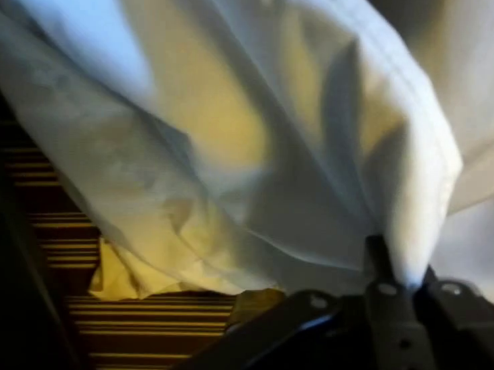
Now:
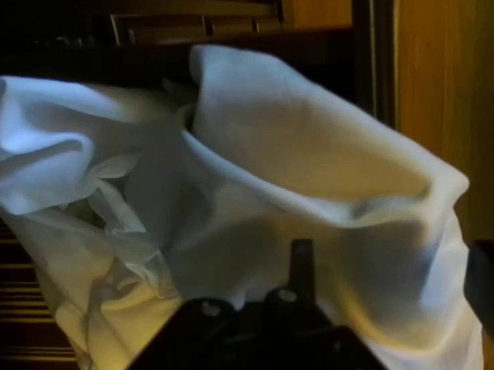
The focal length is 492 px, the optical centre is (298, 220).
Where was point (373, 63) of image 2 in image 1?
out of view
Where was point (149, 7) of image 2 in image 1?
out of view
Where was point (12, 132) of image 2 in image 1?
out of view
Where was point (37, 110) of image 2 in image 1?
out of view
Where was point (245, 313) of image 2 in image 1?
on the gripper
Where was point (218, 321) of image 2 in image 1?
on the gripper
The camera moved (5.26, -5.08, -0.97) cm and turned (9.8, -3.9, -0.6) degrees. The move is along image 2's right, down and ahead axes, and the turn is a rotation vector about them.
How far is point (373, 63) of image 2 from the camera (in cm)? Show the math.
Match in image 1: out of view, so can't triangulate
Depth ≈ 16.7 cm
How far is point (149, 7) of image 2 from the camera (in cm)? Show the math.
Match in image 1: out of view, so can't triangulate
Depth ≈ 47.0 cm
